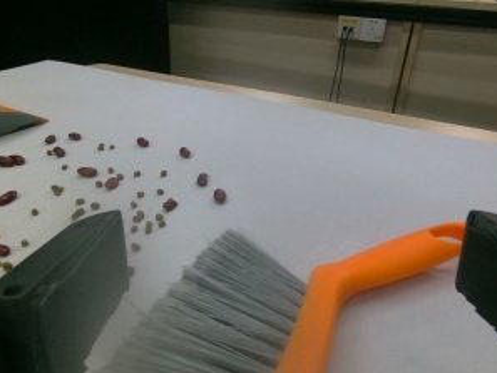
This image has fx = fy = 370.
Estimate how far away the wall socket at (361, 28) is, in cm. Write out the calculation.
Real size ≈ 16.1 cm
Opposite edges: (339, 26), (384, 31)
Size in the image = √((384 − 339)² + (31 − 26)²) = 45 px
Depth = focal length × real size ÷ size in the image = 370 × 16.1 ÷ 45 = 132.4 cm
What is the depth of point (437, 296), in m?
0.19
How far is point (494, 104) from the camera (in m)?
1.27
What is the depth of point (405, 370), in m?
0.15
